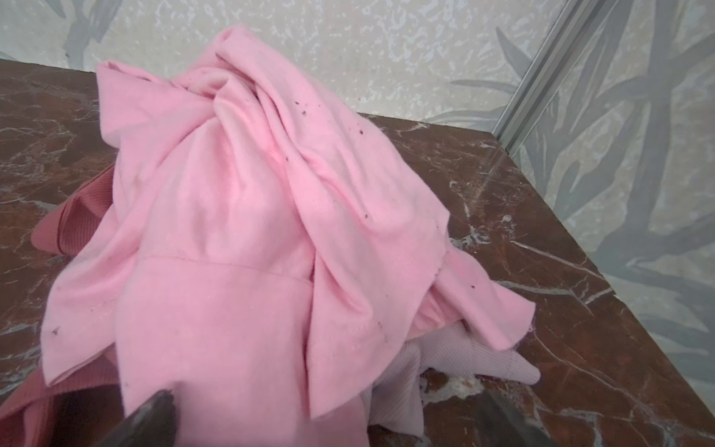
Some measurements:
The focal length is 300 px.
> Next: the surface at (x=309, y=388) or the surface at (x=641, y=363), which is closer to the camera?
surface at (x=309, y=388)
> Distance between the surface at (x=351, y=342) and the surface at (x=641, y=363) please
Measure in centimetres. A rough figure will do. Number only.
25
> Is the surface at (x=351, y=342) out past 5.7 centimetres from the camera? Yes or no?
yes
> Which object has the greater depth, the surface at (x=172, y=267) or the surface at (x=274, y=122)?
surface at (x=274, y=122)
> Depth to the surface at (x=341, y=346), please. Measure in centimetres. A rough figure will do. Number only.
12
